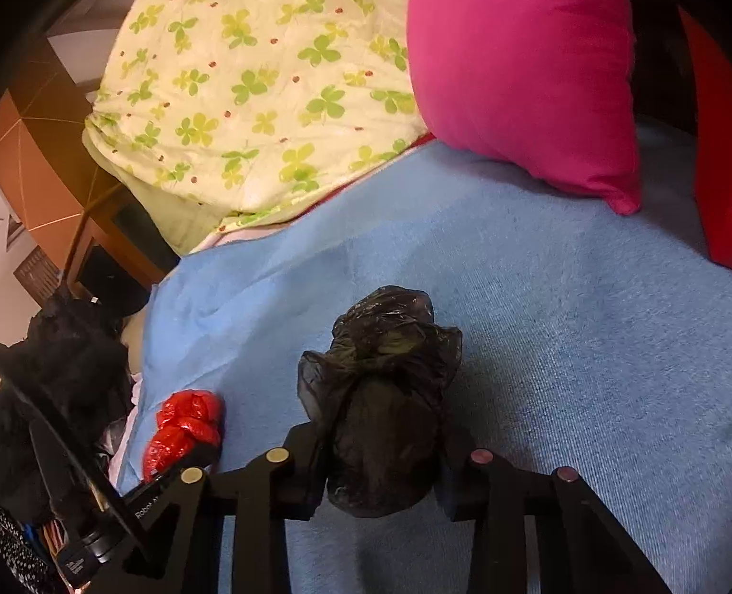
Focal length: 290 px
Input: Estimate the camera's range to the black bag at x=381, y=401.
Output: 88 mm
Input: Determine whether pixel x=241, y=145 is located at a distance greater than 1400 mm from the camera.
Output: no
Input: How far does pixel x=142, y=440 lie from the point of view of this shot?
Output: 319 mm
